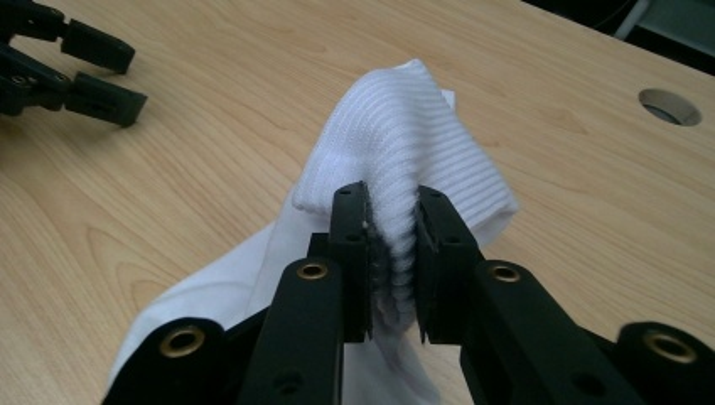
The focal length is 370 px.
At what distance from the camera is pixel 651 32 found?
1.388m

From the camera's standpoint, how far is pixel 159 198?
0.213 meters

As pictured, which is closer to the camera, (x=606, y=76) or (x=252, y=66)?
(x=252, y=66)

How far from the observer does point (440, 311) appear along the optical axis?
7.7cm

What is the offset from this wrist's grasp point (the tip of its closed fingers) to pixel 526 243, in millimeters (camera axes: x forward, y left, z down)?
(102, -91, 18)

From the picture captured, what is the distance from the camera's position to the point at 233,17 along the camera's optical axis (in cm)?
34.0

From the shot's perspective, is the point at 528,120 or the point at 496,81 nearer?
the point at 528,120

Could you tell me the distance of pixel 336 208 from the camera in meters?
0.091

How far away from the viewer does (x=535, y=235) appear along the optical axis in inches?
8.58

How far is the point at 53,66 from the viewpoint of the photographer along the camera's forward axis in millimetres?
277

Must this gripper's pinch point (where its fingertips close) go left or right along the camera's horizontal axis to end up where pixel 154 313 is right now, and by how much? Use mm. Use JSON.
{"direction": "left", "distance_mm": 103}

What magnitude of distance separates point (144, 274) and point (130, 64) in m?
0.189

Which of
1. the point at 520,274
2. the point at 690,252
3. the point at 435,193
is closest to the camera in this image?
the point at 520,274

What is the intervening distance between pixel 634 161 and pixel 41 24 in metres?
0.416

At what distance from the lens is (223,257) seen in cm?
19.1

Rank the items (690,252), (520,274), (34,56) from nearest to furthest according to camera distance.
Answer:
(520,274), (690,252), (34,56)

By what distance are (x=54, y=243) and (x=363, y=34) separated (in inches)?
11.17

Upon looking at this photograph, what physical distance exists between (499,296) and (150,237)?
7.52 inches

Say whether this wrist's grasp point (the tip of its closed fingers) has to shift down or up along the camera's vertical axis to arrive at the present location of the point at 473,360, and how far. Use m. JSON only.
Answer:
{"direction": "down", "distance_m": 0.025}

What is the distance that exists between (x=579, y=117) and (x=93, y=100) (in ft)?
1.128

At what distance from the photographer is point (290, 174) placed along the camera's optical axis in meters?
0.232

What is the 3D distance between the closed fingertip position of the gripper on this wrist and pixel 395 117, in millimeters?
34

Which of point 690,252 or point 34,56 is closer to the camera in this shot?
point 690,252

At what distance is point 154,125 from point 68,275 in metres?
0.111

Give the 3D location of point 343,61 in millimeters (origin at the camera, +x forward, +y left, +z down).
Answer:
(311, 12, -119)

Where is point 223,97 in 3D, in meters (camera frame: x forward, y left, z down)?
(0.272, 0.099, -0.078)

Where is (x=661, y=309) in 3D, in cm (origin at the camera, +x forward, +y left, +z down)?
(19.5, -16.4, 5.8)
